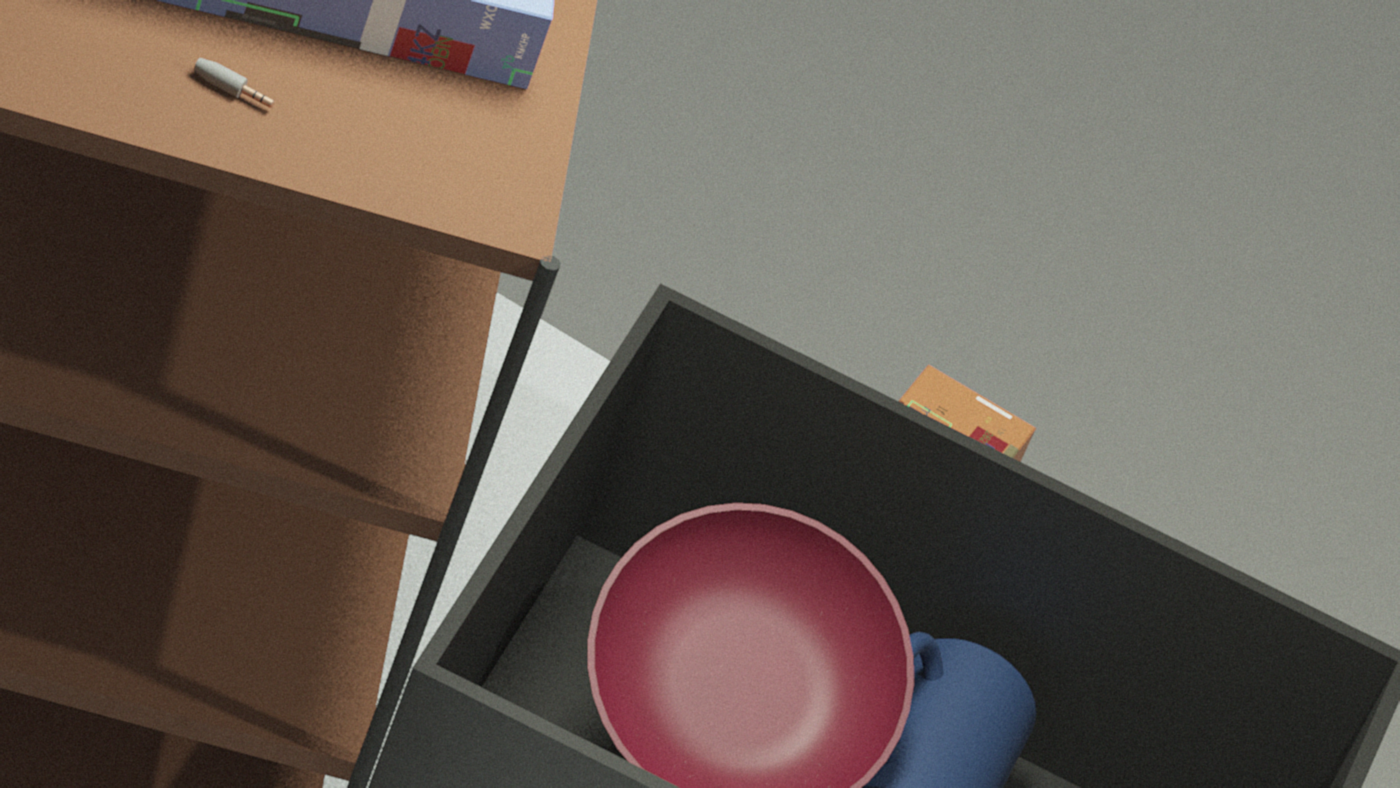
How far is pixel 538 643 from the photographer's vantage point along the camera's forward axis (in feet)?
9.255

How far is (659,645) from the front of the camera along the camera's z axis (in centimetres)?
272.7

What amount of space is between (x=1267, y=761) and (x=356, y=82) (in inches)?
26.97

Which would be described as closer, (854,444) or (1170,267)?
(854,444)

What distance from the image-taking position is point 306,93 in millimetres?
2331

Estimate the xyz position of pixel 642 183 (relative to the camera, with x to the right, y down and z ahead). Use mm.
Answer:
(-44, -161, 4468)

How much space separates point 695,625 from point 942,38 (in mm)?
2009

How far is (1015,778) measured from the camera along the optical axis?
9.344 ft

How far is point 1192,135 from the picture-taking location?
469.7 cm

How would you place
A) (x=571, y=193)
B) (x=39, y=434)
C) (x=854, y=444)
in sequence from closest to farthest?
(x=39, y=434) → (x=854, y=444) → (x=571, y=193)

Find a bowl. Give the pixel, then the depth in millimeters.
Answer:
(750, 654), 2734 millimeters

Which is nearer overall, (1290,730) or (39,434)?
(39,434)

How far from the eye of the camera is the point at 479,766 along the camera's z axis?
2575 mm

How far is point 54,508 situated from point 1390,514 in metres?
2.047

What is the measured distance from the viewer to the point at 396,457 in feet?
7.953

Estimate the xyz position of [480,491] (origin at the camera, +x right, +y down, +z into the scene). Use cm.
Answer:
(-10.9, 4.8, 288.7)

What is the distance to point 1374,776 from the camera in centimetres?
423.9

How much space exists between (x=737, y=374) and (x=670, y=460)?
0.234ft
